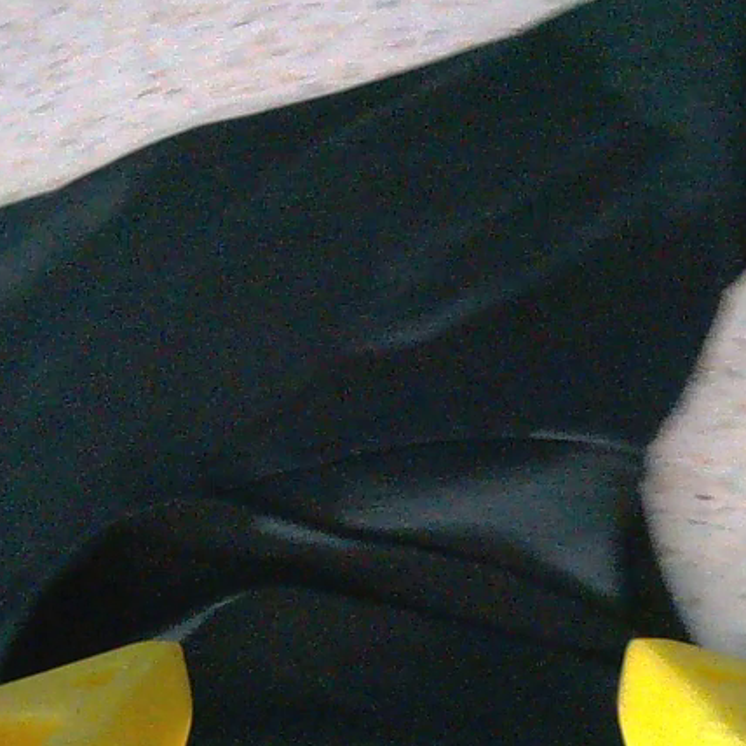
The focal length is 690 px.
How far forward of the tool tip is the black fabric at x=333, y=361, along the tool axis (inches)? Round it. 4 in.
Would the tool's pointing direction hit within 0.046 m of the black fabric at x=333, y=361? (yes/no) Yes.
